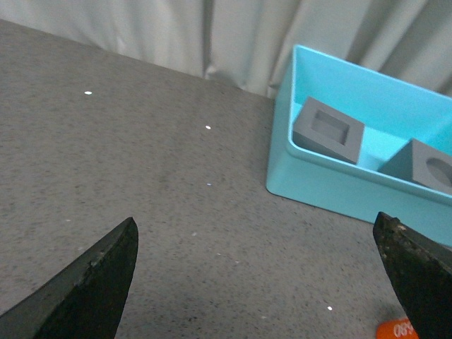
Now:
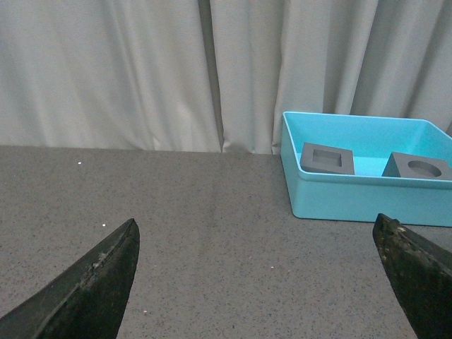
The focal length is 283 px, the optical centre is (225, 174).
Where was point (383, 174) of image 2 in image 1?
[391, 163]
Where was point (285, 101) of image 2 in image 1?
[302, 29]
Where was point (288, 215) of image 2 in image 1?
[259, 185]
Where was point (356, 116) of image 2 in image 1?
[385, 76]
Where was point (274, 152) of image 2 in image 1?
[268, 95]
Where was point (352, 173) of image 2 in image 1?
[355, 160]
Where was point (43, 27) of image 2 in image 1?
out of view
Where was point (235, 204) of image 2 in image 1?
[198, 155]
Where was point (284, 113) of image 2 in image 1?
[296, 47]
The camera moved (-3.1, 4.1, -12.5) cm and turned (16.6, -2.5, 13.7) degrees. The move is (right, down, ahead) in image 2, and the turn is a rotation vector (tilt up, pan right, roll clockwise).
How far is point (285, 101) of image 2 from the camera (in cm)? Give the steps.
In image 1: (302, 29)
Lens distortion: small
Without the rotation = (302, 29) rotated by (-16.6, 2.5, -13.7) degrees = (283, 106)
Parallax in y = 106 - 101 = 5 px, too small to triangulate
Depth by eye ≈ 59.8 cm
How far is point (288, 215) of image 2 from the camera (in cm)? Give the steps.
In image 1: (259, 185)
Lens distortion: small
Without the rotation = (259, 185) rotated by (-16.6, 2.5, -13.7) degrees = (286, 259)
Parallax in y = 259 - 215 = 44 px
Pixels from centre = 259 - 174 = 85 px
Depth = (focal length × move down - pixels from centre × move ahead) / parallax = (283 × 4.1 - 85 × (-12.5)) / 44 = (1160.3 - (-1062.5)) / 44 = 2222.8 / 44 = 50.5 cm
